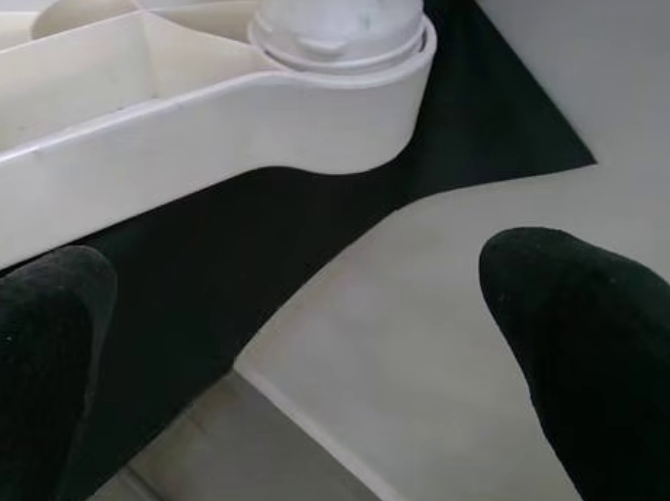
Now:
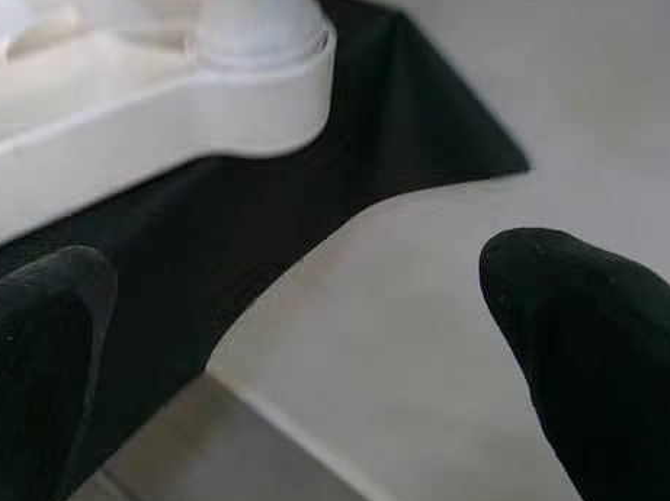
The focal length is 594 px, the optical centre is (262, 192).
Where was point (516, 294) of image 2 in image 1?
on the gripper
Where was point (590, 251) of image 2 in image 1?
on the gripper
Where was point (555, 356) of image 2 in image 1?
on the gripper
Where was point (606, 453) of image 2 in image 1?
on the gripper
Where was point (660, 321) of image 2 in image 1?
on the gripper
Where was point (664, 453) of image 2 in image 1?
on the gripper
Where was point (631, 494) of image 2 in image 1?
on the gripper
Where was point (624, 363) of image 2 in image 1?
on the gripper
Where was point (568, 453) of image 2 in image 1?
on the gripper
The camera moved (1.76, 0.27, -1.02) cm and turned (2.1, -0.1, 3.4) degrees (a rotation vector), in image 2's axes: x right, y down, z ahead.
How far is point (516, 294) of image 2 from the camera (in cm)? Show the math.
In image 1: it moves with the camera, so can't triangulate
Depth: about 9.1 cm
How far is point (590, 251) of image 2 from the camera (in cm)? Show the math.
In image 1: it moves with the camera, so can't triangulate
Depth: about 8.4 cm
